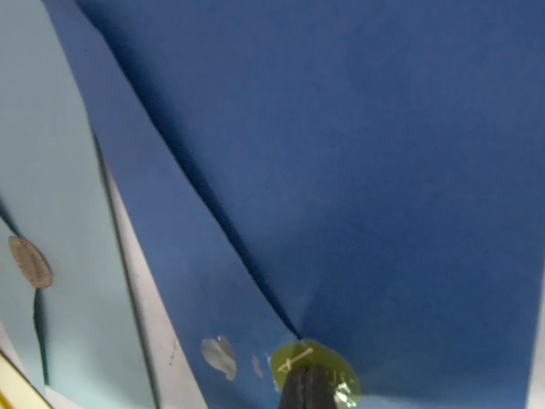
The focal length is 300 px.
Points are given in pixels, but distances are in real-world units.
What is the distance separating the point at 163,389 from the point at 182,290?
0.069m

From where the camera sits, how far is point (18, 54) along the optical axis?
3.94 inches

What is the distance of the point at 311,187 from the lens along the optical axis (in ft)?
0.236

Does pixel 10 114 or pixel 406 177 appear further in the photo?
pixel 10 114

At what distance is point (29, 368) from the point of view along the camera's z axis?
8.38 inches

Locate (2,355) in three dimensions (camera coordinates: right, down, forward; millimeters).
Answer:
(-186, 98, 229)

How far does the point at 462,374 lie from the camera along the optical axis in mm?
70

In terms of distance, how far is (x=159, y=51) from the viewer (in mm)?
76

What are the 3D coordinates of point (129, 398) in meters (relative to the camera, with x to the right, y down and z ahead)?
(-0.075, 0.096, 0.166)

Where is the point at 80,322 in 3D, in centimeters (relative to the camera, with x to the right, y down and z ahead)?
(-9.1, 5.3, 15.5)

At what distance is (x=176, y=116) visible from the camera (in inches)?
3.23

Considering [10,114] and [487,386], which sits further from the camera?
[10,114]

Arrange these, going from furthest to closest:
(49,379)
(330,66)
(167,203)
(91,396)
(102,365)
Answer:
1. (49,379)
2. (91,396)
3. (102,365)
4. (167,203)
5. (330,66)

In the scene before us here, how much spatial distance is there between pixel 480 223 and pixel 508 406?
4.8 centimetres

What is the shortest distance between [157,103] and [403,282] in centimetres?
7.6

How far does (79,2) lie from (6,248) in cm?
12.4

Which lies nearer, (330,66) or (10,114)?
(330,66)

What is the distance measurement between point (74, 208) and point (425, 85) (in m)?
0.122

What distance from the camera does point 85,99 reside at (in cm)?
9.5

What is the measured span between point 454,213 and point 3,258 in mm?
199

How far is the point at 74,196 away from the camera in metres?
0.116

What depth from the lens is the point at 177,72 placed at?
3.02 inches

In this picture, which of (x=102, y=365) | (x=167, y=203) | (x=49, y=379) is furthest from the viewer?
(x=49, y=379)
